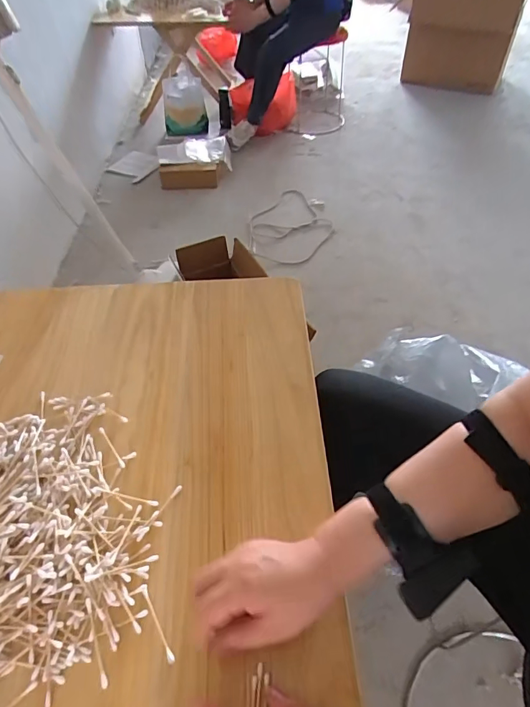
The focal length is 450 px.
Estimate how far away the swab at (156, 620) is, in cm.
41.8
